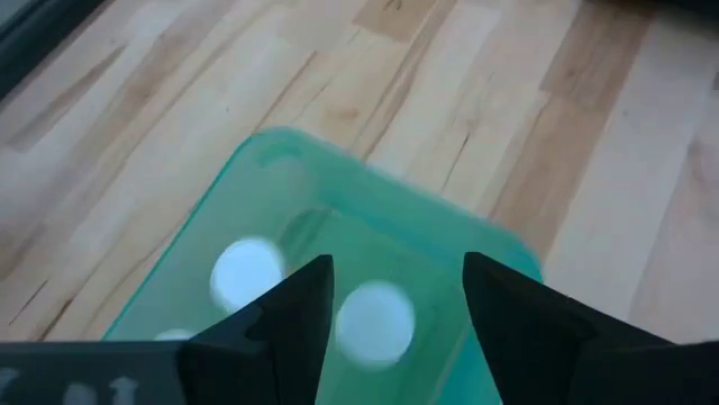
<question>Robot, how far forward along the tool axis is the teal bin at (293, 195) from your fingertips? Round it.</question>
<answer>About 0.10 metres.</answer>
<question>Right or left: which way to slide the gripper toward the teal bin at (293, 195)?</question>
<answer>Left.</answer>
